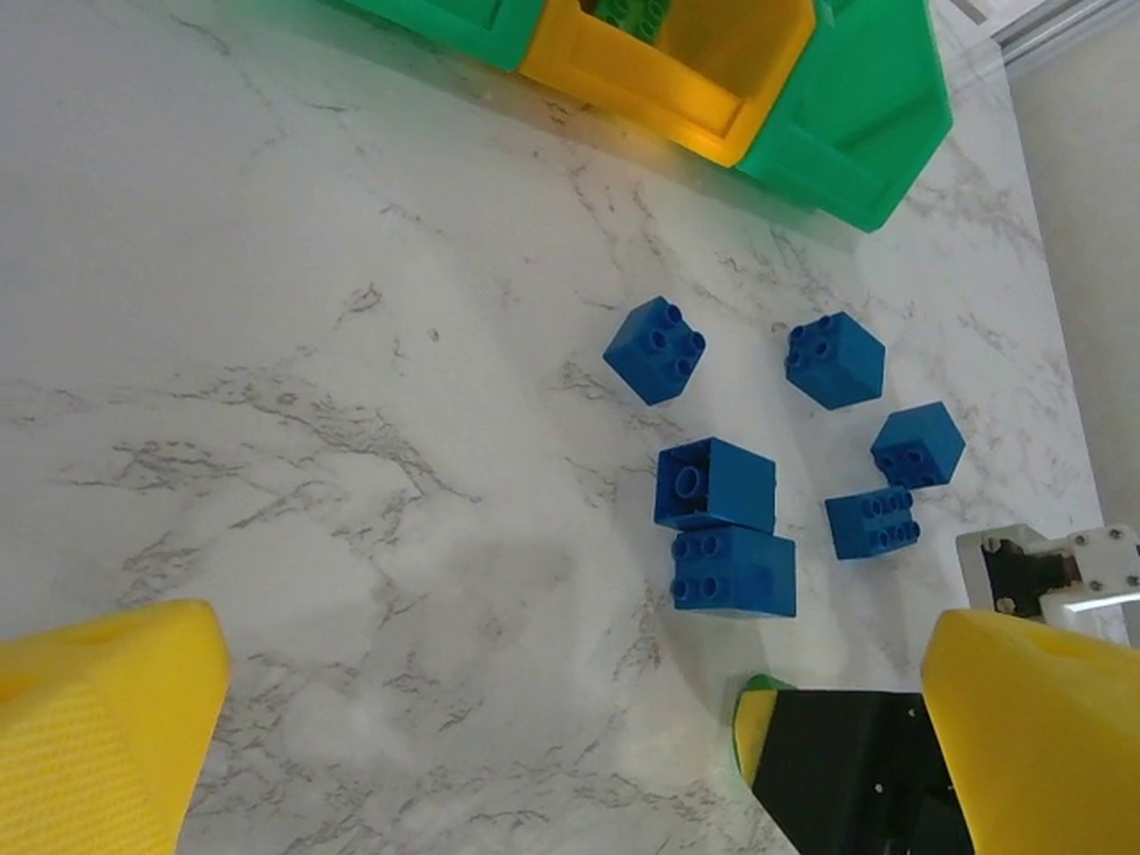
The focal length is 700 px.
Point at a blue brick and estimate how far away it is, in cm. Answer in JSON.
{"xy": [838, 360], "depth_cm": 34.0}
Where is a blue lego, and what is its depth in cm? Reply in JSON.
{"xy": [654, 351], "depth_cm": 27.9}
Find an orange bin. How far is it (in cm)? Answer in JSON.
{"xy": [702, 88], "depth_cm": 29.9}
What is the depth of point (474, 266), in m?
0.27
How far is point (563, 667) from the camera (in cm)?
25.0
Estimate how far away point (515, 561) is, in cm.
24.8
